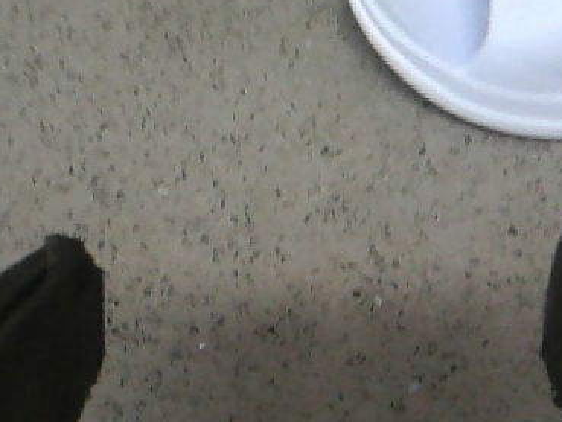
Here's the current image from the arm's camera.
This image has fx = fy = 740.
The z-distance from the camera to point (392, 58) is 25cm.
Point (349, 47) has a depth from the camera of 27cm.
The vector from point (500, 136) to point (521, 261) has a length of 5cm.
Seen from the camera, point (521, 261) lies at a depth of 24cm.
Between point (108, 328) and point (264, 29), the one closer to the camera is point (108, 328).
